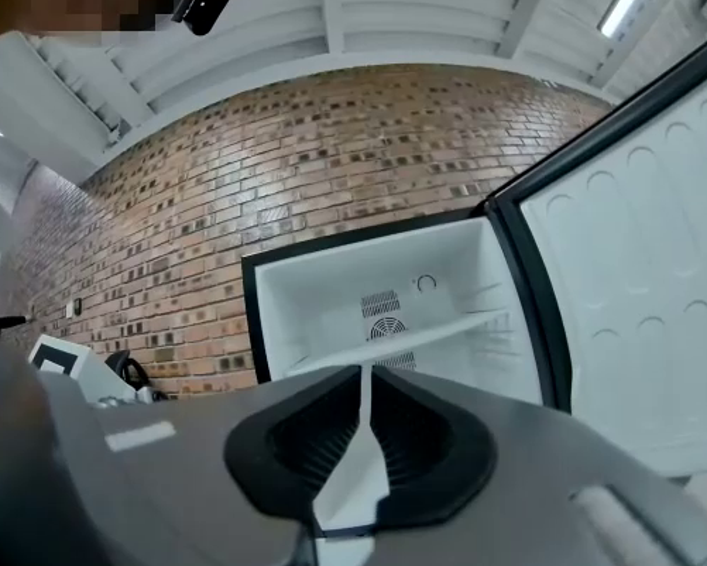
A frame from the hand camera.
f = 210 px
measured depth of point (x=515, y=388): 297 millimetres
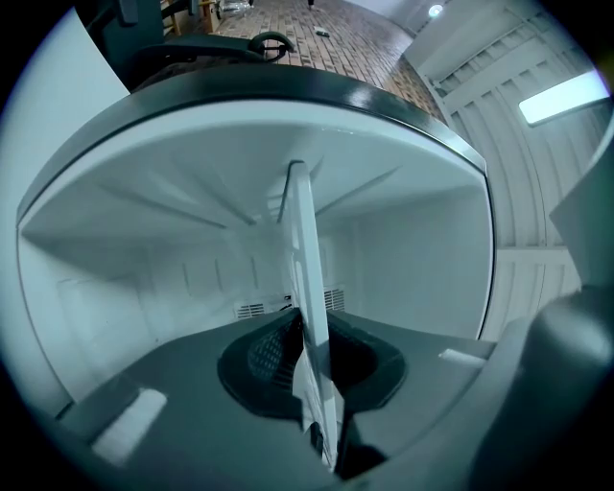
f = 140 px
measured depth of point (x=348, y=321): 79 millimetres
